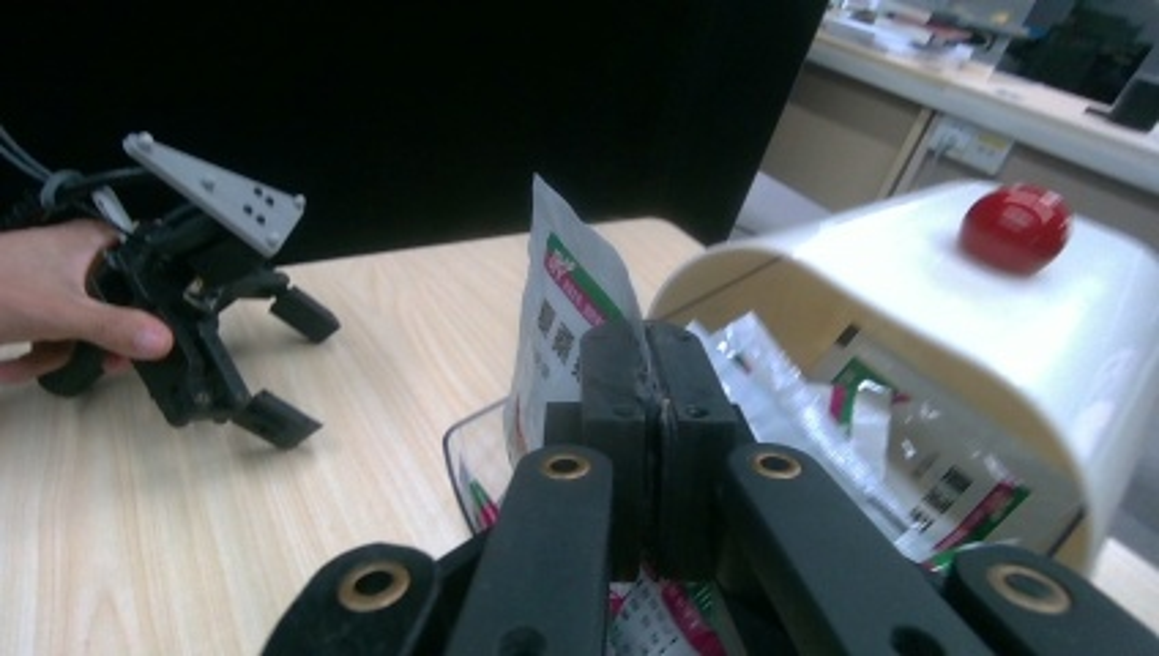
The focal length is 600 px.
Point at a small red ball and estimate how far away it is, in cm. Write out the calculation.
Location: (1015, 225)
Endpoints: (1002, 269), (1029, 186)
Size in the image = sqrt((1029 - 1002)**2 + (269 - 186)**2) = 87 px
Physical size ~ 2.4 cm
Distance from the camera = focal length * physical size / size in the image = 600 * 2.4 / 87 = 16.6 cm
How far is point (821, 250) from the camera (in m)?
0.16
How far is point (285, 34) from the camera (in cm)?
69.9
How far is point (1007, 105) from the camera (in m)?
1.22
